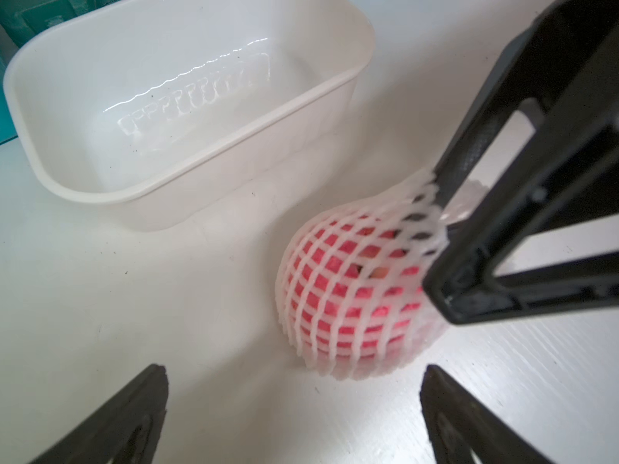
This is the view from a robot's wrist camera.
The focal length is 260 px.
the spot at pixel <416, 371> camera distance: 171 mm
the spot at pixel <334, 142> camera distance: 234 mm
the spot at pixel <104, 104> camera distance: 219 mm
the spot at pixel <259, 208> camera distance: 205 mm
